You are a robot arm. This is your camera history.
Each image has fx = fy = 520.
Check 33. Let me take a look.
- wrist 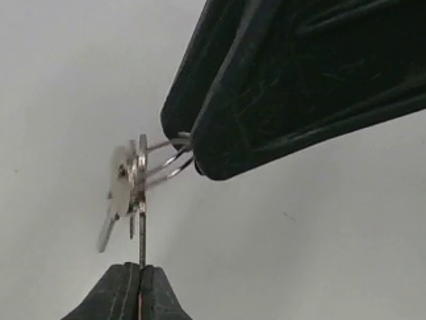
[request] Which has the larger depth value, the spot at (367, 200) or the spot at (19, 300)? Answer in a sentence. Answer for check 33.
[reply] It's the spot at (367, 200).
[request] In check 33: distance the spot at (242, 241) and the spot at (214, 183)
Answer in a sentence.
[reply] The distance is about 5 centimeters.
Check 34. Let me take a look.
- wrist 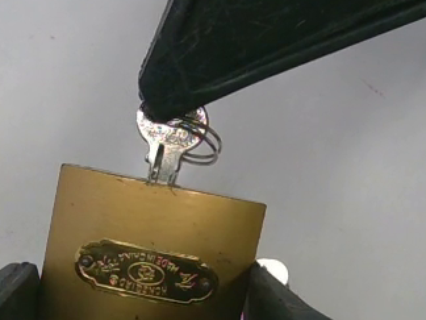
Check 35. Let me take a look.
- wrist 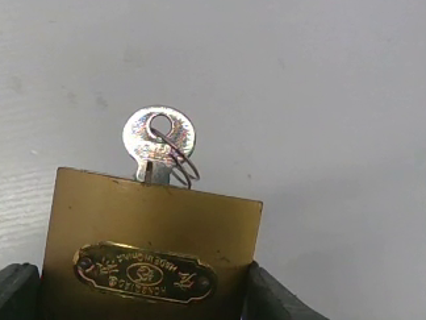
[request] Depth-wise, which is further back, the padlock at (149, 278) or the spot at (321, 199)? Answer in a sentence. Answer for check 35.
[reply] The spot at (321, 199) is further away.
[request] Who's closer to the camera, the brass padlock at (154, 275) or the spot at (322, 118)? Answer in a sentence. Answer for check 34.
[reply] The brass padlock at (154, 275) is closest.
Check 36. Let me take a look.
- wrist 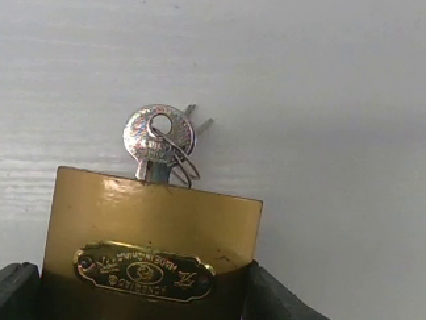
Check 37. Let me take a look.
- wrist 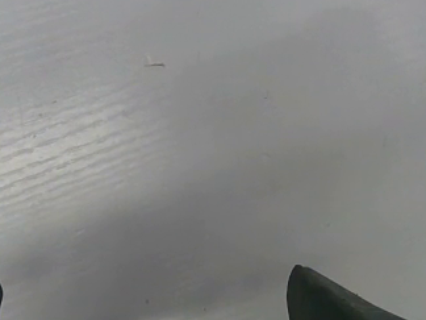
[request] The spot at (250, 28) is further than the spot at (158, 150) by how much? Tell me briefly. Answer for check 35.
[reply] Around 18 centimeters, I think.
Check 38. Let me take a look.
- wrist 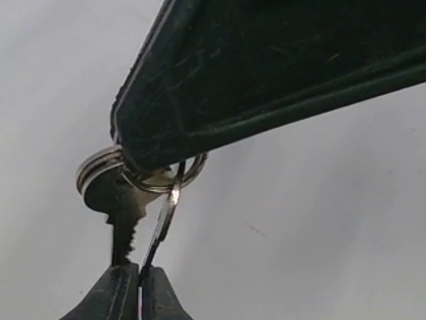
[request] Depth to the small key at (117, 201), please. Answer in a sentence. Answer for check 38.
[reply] Its depth is about 12 centimeters.
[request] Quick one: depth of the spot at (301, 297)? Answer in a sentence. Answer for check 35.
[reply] It's roughly 31 centimeters from the lens.
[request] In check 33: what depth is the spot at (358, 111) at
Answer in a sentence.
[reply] The depth is 12 centimeters.
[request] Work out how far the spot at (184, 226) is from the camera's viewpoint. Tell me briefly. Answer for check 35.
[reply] Looks like 13 centimeters.
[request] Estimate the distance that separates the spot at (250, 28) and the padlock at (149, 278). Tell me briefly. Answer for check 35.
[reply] approx 22 centimeters
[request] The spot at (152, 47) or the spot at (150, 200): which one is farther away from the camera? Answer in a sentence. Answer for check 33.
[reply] The farther one is the spot at (152, 47).
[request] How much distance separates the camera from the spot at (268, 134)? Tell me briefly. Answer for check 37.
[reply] Looks like 24 centimeters.
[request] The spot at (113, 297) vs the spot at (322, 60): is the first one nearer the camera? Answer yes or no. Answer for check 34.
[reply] Yes.
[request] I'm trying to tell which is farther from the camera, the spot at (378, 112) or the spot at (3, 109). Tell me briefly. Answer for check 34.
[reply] Looks like the spot at (378, 112).
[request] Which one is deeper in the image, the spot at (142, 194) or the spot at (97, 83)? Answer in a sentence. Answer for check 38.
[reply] The spot at (97, 83) is more distant.
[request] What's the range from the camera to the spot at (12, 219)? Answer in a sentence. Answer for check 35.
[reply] It's about 26 centimeters away.
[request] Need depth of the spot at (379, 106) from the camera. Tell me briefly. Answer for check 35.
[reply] Close to 34 centimeters.
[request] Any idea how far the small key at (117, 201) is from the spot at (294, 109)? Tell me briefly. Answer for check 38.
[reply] Close to 5 centimeters.
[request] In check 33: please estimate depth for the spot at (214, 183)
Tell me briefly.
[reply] Estimated at 37 centimeters.
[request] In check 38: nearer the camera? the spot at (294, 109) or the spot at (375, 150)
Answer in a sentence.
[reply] That would be the spot at (294, 109).
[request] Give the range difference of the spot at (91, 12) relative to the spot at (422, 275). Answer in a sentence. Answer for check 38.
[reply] My estimate is 9 centimeters.
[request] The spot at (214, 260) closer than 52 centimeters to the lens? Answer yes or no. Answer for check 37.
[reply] Yes.
